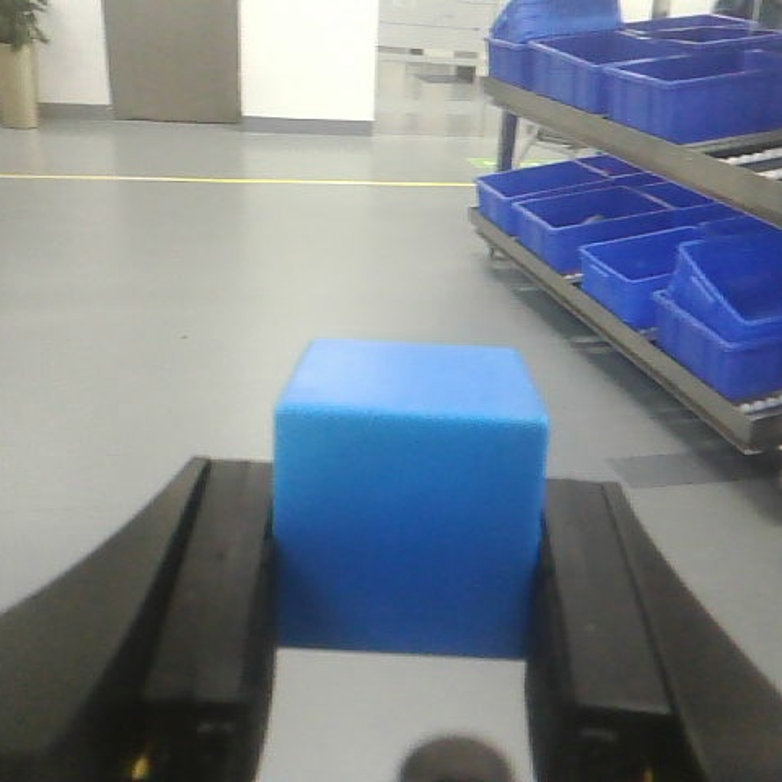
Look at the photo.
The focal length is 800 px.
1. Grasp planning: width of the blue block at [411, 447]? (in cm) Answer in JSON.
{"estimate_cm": 3.3}
